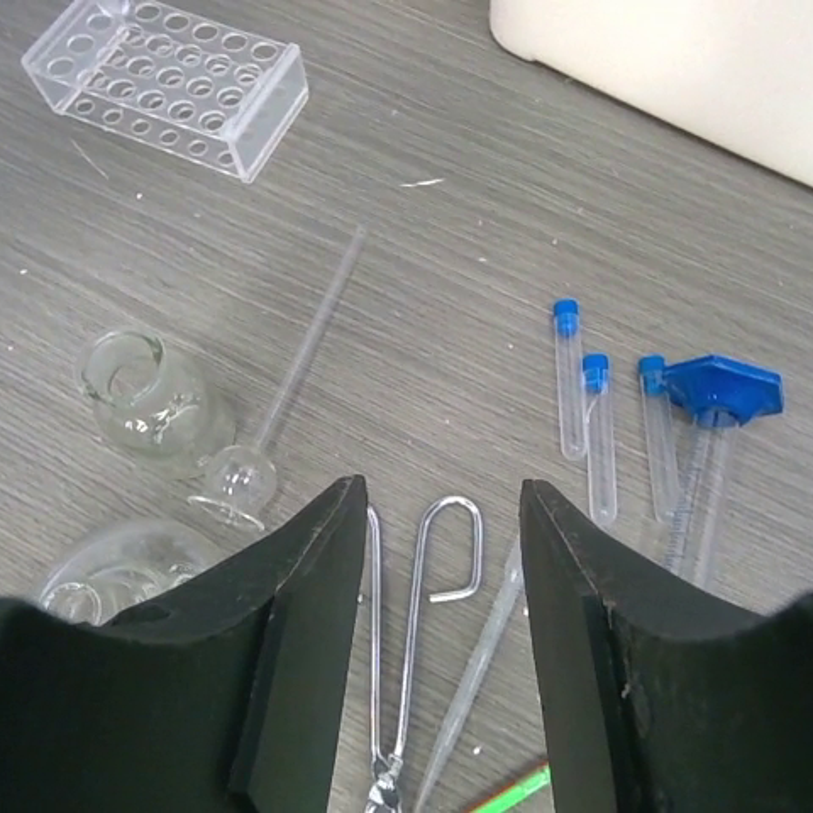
Q1. Is the straight-line separation between the plastic pipette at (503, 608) and the gripper's fingertips more than 100 mm?
(1) No
(2) Yes
A1. (2) Yes

Q2. Hey, in this wrist-cam shot, is the blue-capped test tube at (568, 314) down or up from the plastic pipette?
(1) down
(2) up
A2. (2) up

Q3. Horizontally in the image, which side of the blue-capped test tube is the gripper on?
(1) right
(2) left
A3. (2) left

